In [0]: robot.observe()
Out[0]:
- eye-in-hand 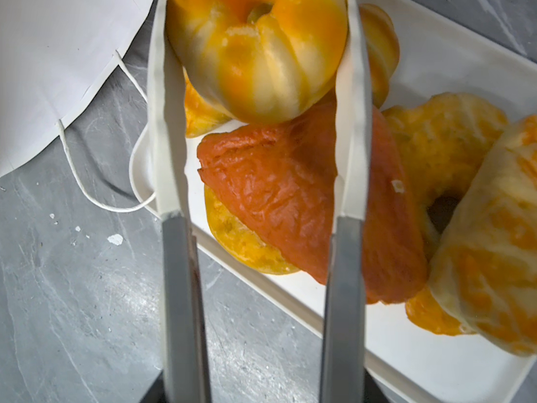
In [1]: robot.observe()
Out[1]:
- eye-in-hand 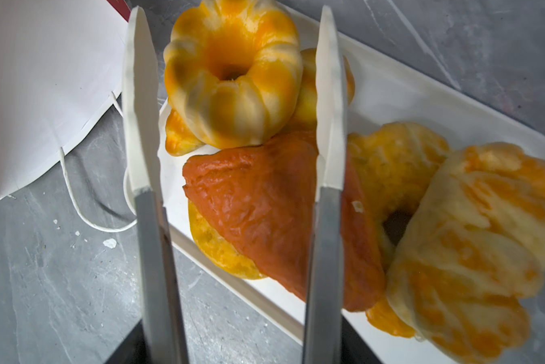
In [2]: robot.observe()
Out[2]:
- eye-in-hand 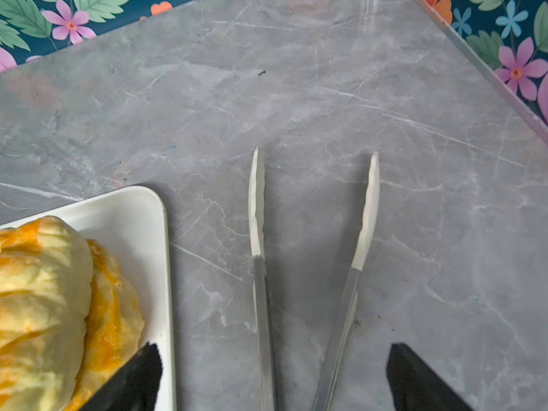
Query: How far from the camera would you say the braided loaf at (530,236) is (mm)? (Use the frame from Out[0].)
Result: ~143 millimeters
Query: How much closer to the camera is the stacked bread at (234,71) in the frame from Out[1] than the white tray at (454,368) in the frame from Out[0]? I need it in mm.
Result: 45 millimeters
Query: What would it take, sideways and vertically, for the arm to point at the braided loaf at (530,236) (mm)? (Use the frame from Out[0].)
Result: Right by 118 millimeters, up by 8 millimeters
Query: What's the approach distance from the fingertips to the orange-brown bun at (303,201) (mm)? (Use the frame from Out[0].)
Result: ~83 millimeters
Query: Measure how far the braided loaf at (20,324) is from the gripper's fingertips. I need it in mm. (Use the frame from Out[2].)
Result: ~138 millimeters
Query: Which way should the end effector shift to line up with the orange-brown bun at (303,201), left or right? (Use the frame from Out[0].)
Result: Right
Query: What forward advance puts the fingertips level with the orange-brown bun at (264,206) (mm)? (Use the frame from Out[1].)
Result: ~68 millimeters
